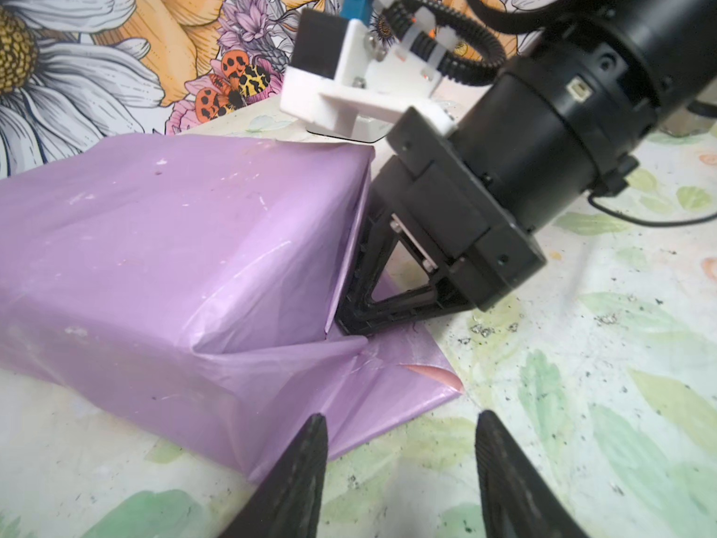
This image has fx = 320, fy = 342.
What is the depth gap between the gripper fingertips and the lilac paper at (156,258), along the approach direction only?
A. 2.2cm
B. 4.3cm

B.

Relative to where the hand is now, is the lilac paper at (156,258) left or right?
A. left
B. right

A.

